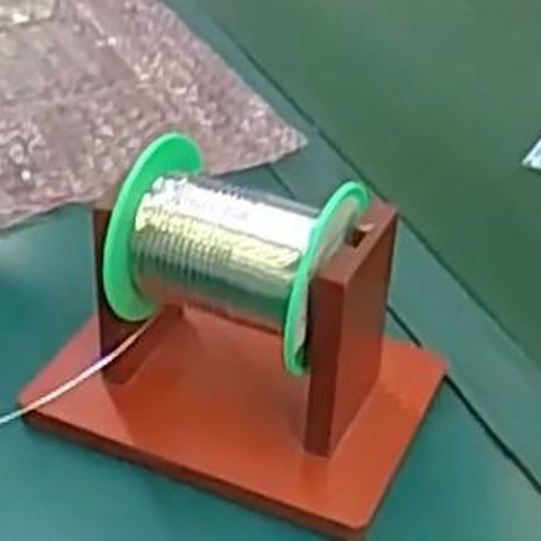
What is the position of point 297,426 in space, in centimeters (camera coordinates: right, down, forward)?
(1.0, 5.8, 42.3)

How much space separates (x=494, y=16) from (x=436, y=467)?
46.1 cm

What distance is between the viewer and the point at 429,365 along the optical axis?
0.450m

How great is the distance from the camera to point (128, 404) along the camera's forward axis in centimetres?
43.2

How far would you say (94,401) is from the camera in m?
0.422

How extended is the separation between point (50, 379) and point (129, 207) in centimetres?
7.3

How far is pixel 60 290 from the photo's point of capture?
1.701 feet

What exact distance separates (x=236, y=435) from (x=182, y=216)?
0.085m

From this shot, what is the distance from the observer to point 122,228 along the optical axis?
1.305 feet

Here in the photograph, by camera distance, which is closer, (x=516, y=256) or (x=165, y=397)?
(x=165, y=397)

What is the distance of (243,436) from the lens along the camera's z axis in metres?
0.423

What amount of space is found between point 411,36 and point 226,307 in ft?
1.323

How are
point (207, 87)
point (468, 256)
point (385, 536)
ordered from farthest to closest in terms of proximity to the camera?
point (207, 87) > point (468, 256) > point (385, 536)

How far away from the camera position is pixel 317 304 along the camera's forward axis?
374 millimetres

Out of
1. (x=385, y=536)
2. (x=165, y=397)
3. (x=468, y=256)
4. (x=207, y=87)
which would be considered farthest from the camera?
(x=207, y=87)

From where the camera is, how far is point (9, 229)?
53.0 cm

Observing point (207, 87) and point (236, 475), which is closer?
point (236, 475)

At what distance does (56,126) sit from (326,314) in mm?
268

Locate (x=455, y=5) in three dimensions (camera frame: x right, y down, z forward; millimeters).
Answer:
(129, -185, 805)

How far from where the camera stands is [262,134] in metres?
0.601

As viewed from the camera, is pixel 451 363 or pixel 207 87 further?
pixel 207 87

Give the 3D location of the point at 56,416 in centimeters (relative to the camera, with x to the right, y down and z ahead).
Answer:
(-7.7, 5.3, 41.6)

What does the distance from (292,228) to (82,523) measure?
0.412 ft
